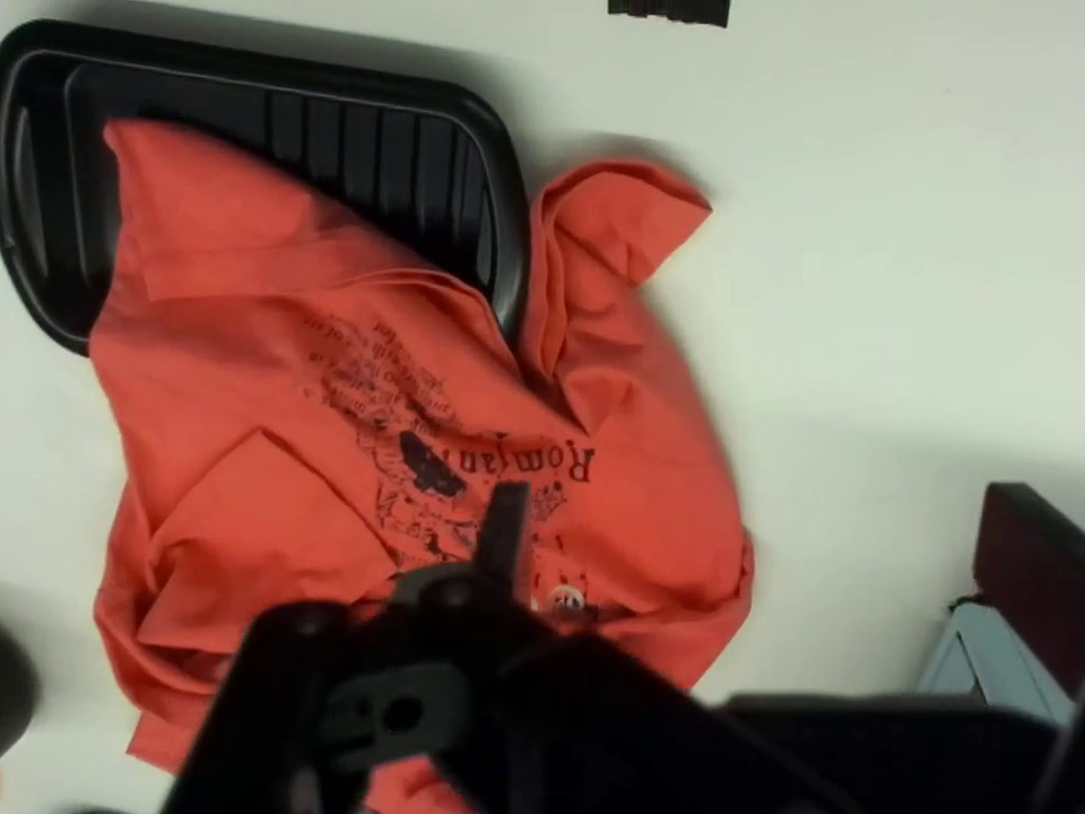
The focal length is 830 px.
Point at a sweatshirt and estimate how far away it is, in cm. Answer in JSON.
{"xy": [641, 465], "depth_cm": 39.5}
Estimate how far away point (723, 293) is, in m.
0.387
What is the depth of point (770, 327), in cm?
39.0
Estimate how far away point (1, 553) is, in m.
0.516
